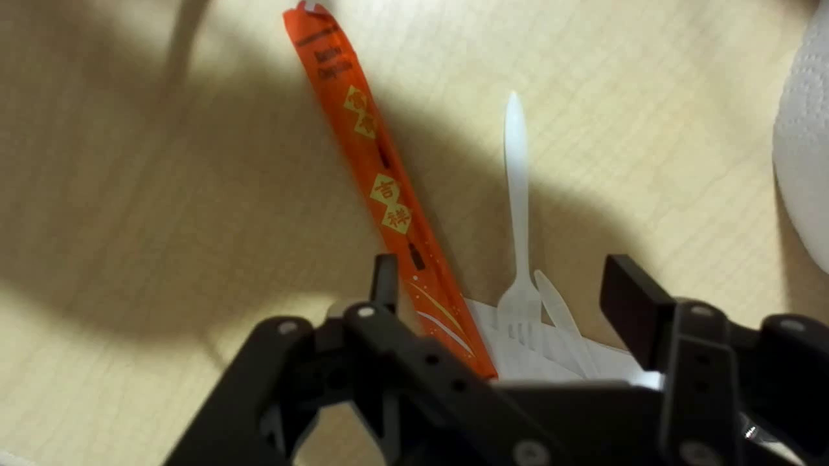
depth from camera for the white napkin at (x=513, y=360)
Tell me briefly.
28 centimeters.
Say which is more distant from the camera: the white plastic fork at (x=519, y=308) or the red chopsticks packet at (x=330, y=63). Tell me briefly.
The white plastic fork is the farther one.
